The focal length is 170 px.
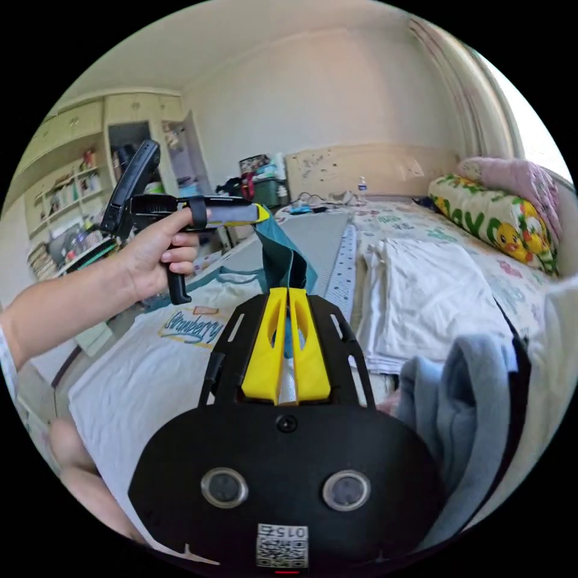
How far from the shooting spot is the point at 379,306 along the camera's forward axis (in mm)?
345

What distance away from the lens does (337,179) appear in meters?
1.998

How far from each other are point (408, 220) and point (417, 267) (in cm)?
96.8

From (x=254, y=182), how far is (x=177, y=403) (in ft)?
8.231

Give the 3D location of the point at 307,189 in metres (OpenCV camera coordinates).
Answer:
(0.276, -1.519, 2.191)

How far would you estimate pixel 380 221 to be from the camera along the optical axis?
107.4cm

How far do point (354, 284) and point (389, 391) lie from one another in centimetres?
32.2

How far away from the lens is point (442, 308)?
0.911 feet

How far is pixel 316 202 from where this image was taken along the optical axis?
1.799 meters

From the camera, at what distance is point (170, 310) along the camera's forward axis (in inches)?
22.99

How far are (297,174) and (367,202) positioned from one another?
1105mm

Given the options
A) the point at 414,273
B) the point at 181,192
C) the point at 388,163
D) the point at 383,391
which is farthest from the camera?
the point at 181,192

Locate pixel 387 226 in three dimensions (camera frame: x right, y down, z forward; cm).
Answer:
(65.9, -45.6, 97.4)

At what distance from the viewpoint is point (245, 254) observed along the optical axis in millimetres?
927

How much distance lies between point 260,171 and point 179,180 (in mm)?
1794

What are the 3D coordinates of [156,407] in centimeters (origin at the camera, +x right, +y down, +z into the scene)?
(-26.0, 22.2, 23.5)

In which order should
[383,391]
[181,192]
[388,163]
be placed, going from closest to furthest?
[383,391] < [388,163] < [181,192]

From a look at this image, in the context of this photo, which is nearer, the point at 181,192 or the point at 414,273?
the point at 414,273

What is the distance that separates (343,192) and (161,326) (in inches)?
83.13

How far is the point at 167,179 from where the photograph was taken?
6.569 feet

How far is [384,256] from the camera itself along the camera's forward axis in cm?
46.9

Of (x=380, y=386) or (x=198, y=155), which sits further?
(x=198, y=155)
